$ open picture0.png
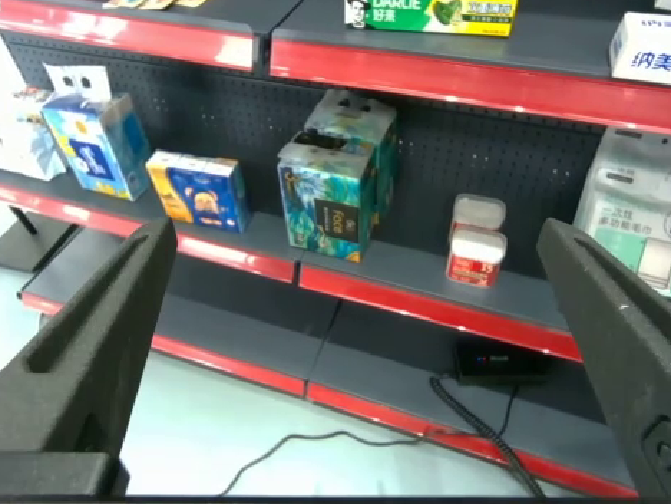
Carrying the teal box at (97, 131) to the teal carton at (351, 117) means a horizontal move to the right in the frame.
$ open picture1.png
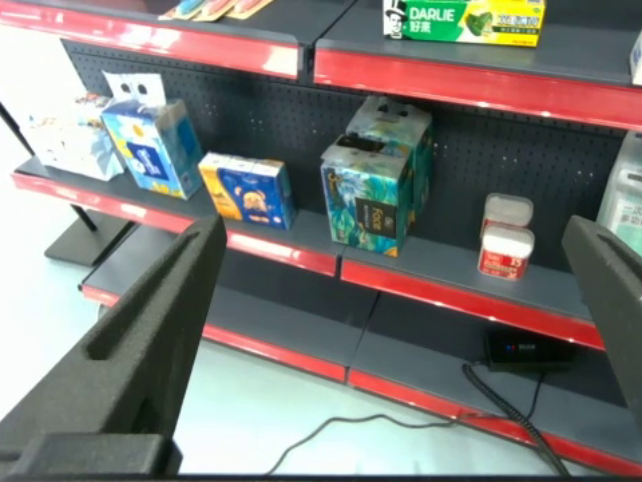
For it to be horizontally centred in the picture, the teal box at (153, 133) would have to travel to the right.
